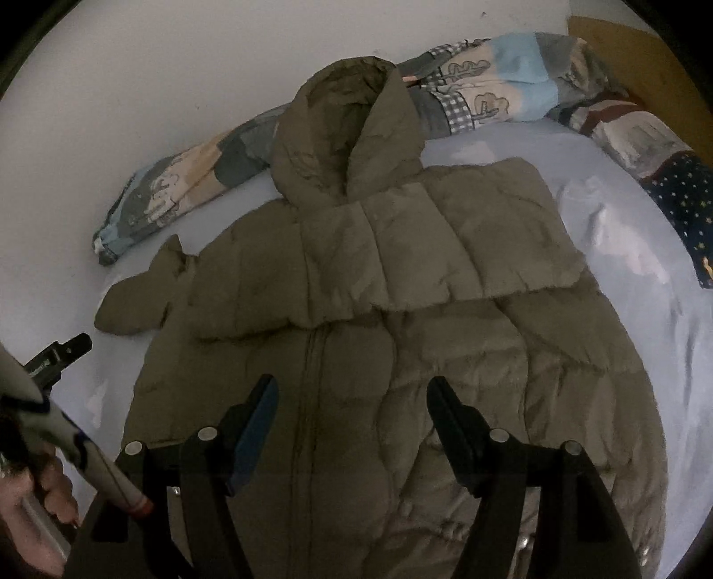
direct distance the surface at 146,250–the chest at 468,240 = 31.5 in
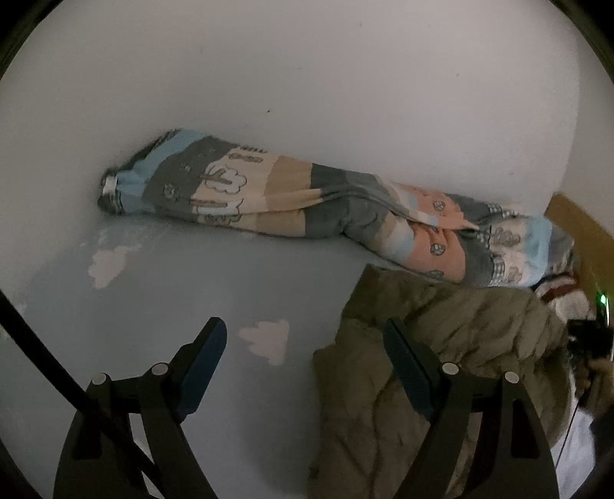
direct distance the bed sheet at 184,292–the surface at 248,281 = 4.8 in
